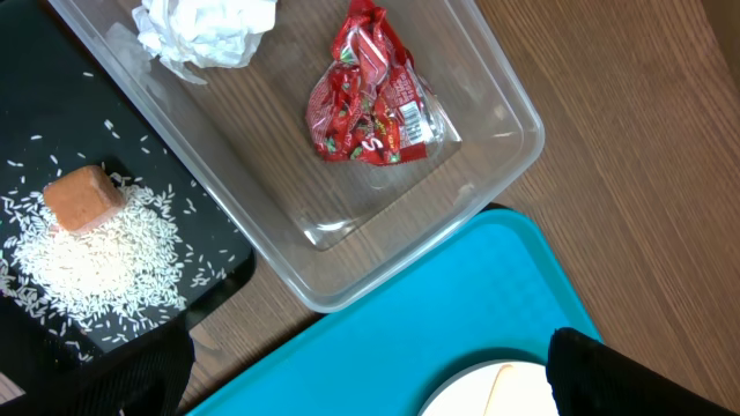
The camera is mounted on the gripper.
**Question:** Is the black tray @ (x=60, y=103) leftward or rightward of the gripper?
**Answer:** Left

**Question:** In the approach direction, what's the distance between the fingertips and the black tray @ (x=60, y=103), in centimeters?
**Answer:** 20.7 centimeters

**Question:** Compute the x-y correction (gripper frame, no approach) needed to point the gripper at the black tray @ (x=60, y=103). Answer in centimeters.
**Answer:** 22.7 centimeters left, 2.2 centimeters up

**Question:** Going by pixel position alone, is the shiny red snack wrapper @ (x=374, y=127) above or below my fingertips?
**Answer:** Above

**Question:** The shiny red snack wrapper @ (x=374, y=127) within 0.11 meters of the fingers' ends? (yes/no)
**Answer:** No

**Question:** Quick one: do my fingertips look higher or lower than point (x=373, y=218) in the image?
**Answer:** Lower

